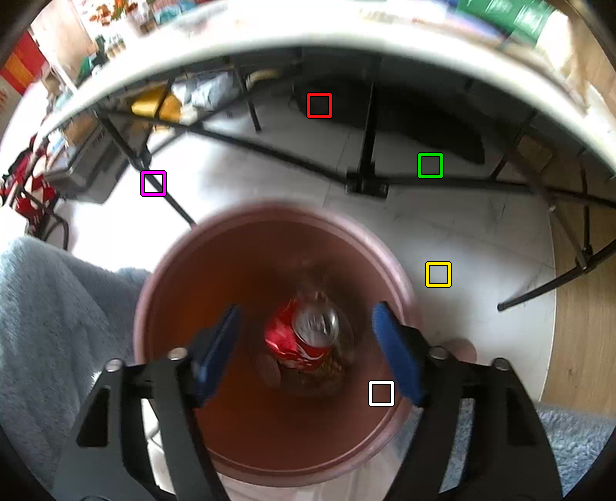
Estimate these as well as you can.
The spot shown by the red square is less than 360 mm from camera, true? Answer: No
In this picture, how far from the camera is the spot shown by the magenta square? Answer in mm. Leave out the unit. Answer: 387
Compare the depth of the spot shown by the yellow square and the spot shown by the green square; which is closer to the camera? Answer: spot shown by the yellow square
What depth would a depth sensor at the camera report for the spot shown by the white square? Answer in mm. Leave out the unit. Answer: 189
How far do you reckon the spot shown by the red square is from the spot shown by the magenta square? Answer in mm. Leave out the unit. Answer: 573
